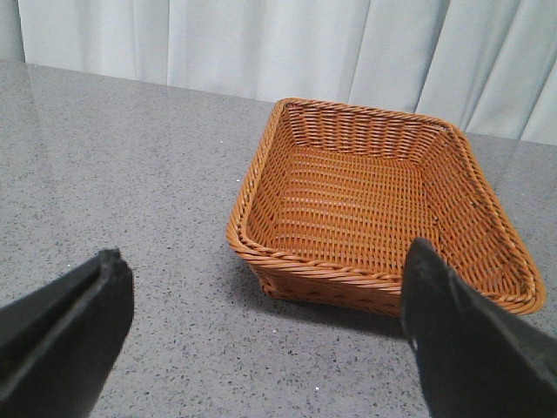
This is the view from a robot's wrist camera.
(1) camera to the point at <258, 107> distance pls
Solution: 72.3 cm
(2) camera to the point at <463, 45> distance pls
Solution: 65.9 cm
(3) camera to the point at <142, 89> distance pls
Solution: 72.8 cm
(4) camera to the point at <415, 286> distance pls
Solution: 9.8 cm
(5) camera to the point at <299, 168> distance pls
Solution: 53.8 cm
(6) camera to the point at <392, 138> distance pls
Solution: 58.1 cm
